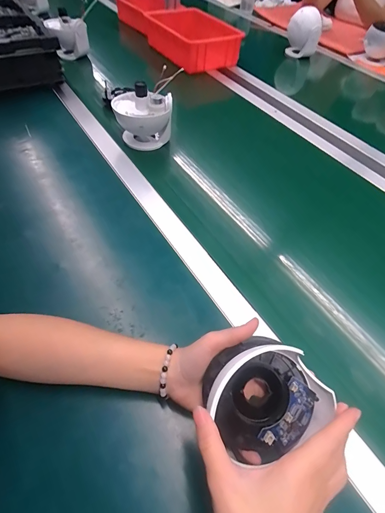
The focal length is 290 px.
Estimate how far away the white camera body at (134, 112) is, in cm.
60.8
